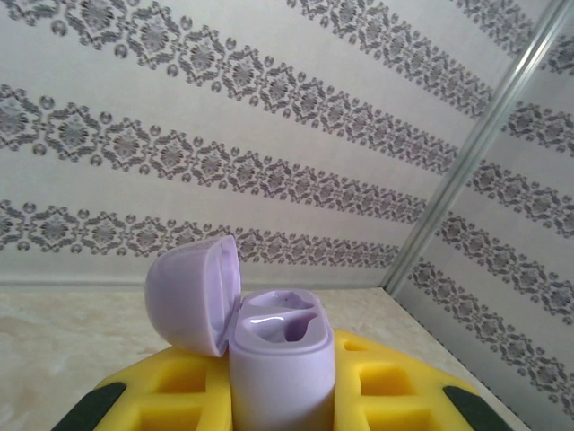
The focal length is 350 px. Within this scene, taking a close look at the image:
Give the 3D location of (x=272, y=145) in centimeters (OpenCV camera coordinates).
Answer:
(-1.4, -11.3, 55.4)

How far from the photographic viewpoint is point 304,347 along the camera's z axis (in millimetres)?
63

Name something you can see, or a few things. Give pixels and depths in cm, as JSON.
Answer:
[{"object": "purple charging case", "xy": [280, 360], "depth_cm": 6.1}]

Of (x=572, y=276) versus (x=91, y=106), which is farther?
(x=572, y=276)

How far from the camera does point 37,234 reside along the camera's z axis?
448 mm

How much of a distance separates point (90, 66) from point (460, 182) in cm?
75.7

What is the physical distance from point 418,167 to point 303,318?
751 millimetres

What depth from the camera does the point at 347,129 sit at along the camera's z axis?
0.61 meters

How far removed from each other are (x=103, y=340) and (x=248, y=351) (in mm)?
433

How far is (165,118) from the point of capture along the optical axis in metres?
0.46

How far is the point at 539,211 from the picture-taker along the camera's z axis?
2.253ft

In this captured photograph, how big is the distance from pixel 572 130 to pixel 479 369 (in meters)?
0.51

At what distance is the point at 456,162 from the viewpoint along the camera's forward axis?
2.652 feet

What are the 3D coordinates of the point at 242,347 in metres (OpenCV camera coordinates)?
(-0.007, 0.023, 0.064)

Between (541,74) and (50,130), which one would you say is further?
(541,74)

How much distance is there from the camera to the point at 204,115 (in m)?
0.48

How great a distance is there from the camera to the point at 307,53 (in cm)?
50.3

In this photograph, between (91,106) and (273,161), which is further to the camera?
(273,161)
